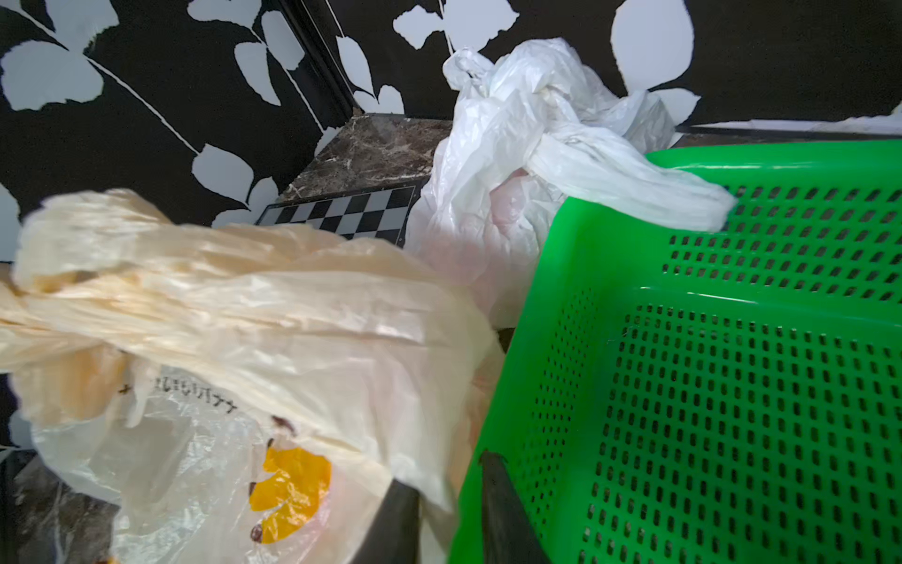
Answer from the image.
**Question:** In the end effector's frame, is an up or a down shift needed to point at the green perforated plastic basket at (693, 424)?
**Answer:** down

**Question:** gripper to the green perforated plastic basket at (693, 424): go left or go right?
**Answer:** right

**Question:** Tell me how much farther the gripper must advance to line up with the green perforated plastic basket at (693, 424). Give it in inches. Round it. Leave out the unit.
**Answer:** 3

